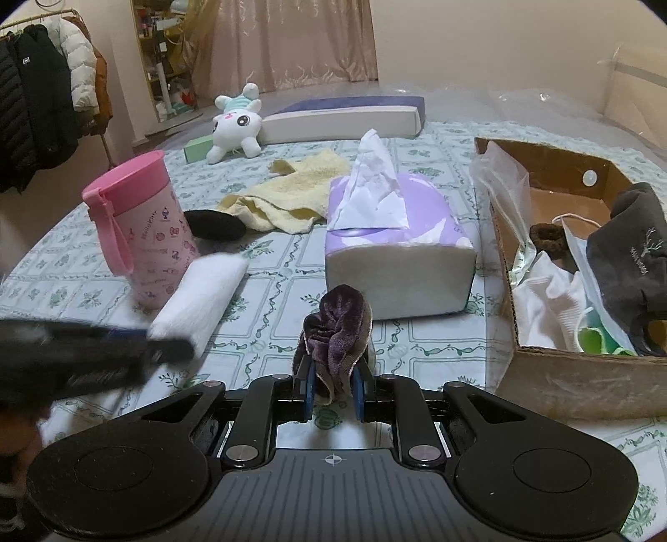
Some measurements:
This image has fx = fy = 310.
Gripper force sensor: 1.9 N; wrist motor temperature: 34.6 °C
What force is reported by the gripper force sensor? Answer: The gripper force sensor reports a force of 1.9 N.
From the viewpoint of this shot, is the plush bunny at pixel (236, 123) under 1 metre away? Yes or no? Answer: yes
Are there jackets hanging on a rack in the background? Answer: Yes, several jackets are hanging on a rack in the background.
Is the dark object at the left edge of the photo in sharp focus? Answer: No, the dark object at the left edge appears blurred.
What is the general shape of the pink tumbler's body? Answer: Roughly cylindrical
